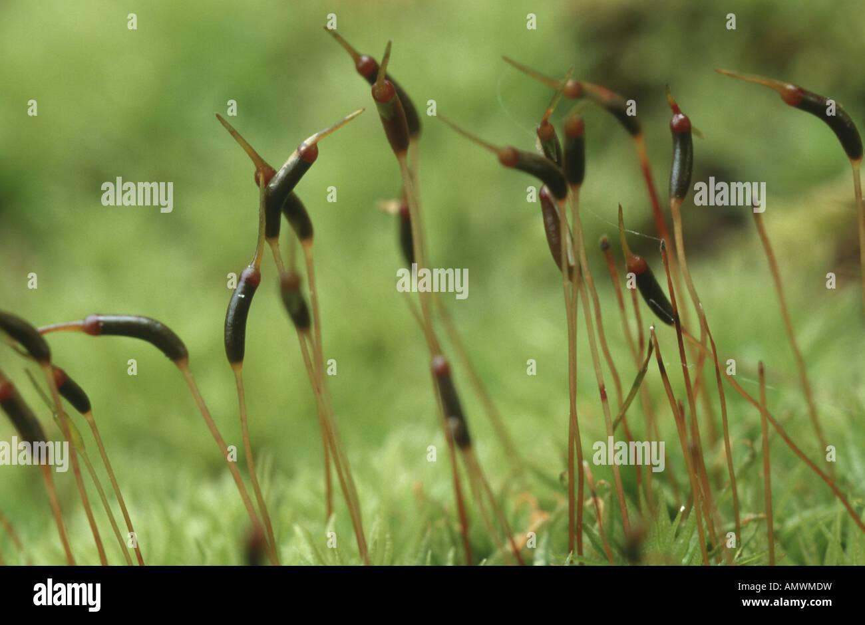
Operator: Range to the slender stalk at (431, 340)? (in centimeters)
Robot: It's 4.5 cm away.
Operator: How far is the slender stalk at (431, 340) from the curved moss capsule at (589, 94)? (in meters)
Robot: About 0.010 m.
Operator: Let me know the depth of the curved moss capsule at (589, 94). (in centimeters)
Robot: About 4.4 cm.
